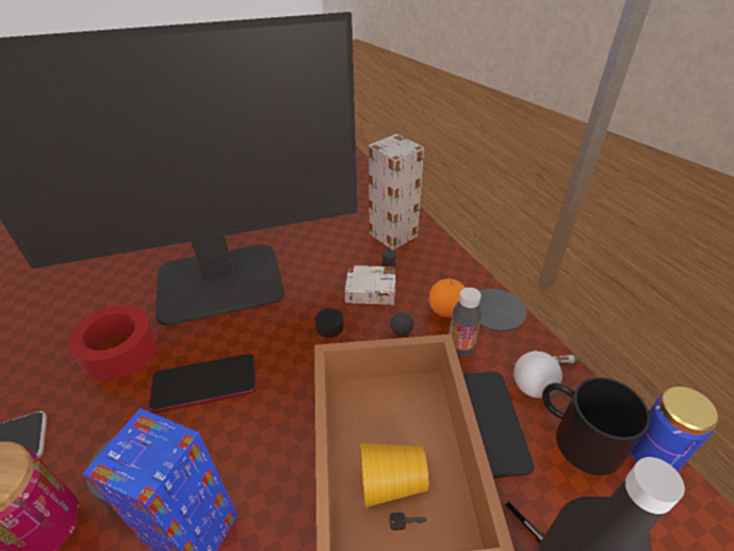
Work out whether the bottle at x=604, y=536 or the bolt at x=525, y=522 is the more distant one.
the bolt
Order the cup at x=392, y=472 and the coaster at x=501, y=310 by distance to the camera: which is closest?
the cup
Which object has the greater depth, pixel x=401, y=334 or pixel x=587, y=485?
pixel x=401, y=334
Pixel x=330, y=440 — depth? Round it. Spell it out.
sixty-six centimetres
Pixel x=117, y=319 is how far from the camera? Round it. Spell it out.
seventy-eight centimetres
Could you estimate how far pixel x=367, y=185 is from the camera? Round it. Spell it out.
one hundred fifteen centimetres
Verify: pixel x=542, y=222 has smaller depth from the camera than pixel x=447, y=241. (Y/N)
N
